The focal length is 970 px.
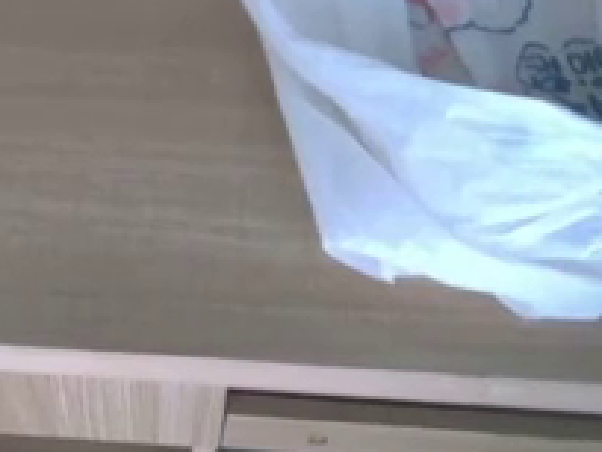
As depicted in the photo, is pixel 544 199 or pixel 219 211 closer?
pixel 544 199

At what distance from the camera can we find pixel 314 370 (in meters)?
0.458

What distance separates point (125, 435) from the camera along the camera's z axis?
562 mm

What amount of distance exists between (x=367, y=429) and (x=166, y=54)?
0.241m

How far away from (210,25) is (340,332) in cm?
21.4

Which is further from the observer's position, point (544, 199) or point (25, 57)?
point (25, 57)

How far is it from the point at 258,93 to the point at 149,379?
0.593 feet

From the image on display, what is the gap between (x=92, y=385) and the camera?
0.502 m

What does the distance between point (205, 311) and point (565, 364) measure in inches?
6.63

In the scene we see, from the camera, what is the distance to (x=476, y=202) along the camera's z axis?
44.5 centimetres

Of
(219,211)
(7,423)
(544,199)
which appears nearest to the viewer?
(544,199)

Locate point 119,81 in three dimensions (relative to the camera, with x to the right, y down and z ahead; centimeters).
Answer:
(-10.4, -8.1, 54.5)

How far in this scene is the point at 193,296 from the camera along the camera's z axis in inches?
18.50

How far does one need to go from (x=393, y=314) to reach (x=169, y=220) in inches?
4.72

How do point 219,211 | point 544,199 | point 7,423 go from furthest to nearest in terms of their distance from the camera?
point 7,423
point 219,211
point 544,199

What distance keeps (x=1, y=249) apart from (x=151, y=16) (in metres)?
0.184

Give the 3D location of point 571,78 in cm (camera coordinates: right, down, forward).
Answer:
(14.6, -8.2, 58.3)

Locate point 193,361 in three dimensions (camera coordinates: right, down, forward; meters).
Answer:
(-0.052, 0.064, 0.452)

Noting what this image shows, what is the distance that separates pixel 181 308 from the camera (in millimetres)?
465

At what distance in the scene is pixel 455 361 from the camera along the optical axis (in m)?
0.470

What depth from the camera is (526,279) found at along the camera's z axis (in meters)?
0.449

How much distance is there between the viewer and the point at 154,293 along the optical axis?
46.8cm
